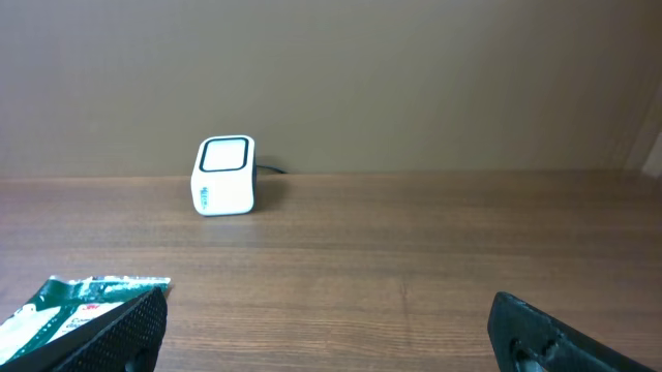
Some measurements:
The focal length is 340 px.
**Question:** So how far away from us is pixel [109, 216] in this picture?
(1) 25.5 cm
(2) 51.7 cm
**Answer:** (2)

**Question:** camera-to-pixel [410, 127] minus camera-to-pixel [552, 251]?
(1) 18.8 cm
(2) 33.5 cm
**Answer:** (1)

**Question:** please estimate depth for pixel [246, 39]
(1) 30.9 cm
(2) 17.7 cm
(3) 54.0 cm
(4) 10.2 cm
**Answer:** (3)

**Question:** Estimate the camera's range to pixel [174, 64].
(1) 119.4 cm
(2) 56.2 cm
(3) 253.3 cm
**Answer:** (2)

